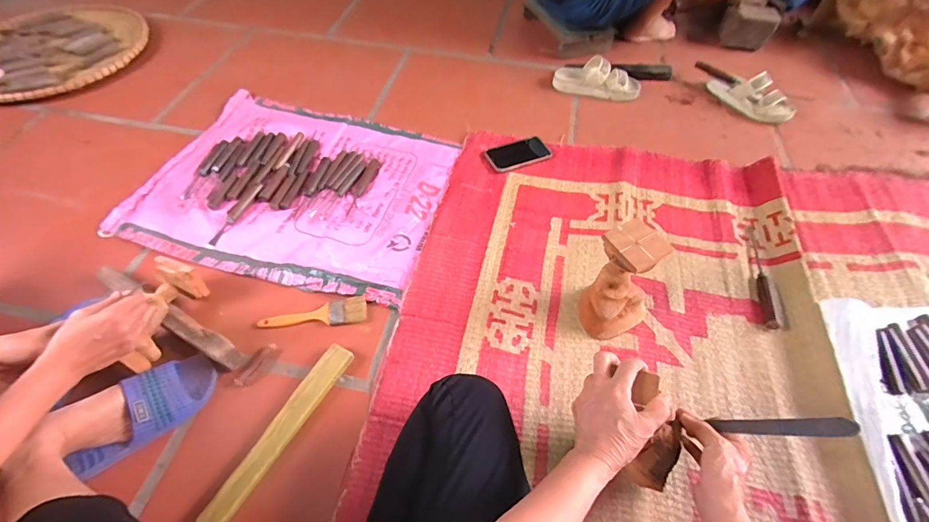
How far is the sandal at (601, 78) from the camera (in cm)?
112.1
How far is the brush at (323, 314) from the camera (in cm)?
73.4
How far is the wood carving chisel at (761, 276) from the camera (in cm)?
80.6
